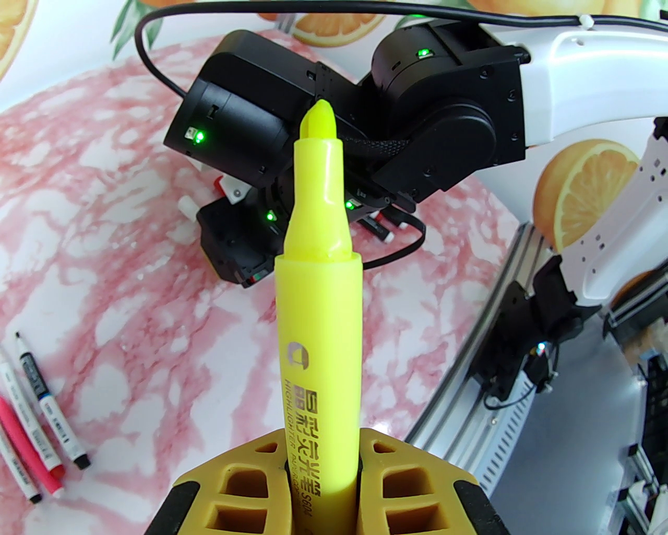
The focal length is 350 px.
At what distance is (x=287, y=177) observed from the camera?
0.617 feet

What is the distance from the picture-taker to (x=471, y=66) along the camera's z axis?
10.9 cm

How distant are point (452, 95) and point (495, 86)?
0.067 feet

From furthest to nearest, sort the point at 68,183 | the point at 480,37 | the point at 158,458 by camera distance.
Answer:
the point at 68,183, the point at 158,458, the point at 480,37

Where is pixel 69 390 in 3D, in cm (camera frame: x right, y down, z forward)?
(-21.2, 10.1, 21.9)

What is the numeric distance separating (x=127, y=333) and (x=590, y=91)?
36.7cm

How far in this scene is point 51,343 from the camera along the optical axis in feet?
0.753

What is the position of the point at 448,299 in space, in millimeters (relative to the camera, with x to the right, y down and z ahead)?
(154, 38, 420)

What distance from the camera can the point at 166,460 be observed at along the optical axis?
22.6 cm

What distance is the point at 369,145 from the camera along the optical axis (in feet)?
0.458

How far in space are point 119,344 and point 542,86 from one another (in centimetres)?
33.9

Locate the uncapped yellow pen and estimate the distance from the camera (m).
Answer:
(318,324), 0.054 m

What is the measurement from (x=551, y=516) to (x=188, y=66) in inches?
35.18

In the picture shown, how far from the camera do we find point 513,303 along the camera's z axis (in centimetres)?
45.7

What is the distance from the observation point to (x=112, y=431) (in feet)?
0.720

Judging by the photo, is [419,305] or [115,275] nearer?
[115,275]

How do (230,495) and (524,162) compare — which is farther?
(524,162)

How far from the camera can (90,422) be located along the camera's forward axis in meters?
0.214
